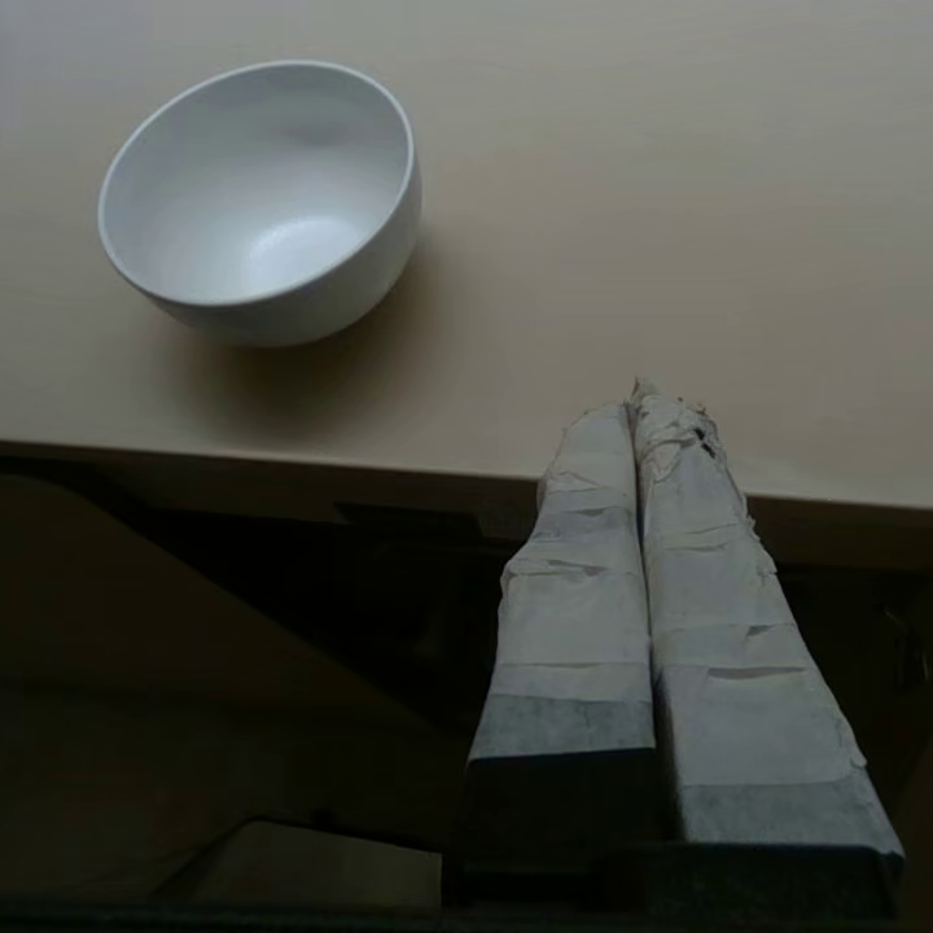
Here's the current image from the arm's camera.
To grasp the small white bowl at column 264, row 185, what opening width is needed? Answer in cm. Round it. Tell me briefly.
roughly 12cm
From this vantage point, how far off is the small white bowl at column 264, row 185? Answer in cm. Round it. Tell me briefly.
Looks like 35cm.
